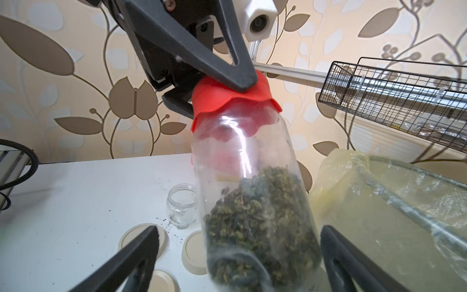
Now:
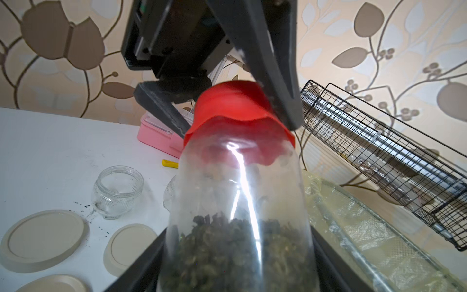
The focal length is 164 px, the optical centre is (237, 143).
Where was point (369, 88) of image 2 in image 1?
[414, 46]
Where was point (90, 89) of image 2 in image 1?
[153, 132]
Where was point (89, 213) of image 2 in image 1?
[166, 225]
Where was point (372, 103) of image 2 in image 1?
[423, 59]
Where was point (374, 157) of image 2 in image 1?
[445, 119]
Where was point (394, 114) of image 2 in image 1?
[458, 62]
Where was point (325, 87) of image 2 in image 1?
[357, 63]
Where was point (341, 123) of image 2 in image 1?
[387, 94]
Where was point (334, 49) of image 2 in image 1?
[357, 22]
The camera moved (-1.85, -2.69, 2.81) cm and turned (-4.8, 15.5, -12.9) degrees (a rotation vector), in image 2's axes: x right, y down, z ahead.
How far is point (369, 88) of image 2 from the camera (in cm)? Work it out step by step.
Same point in image 1: (414, 46)
Lens distortion: small, but non-square pixels can throw off triangulation
Estimated depth ≈ 47.3 cm
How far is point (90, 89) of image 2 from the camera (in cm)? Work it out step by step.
Same point in image 1: (153, 132)
Lens distortion: small
Without the rotation = (153, 132) rotated by (4.8, -15.5, 12.9) degrees = (92, 86)
Shift in y = 86 - 89 = -3 px, too small to triangulate
Estimated depth ≈ 55.7 cm
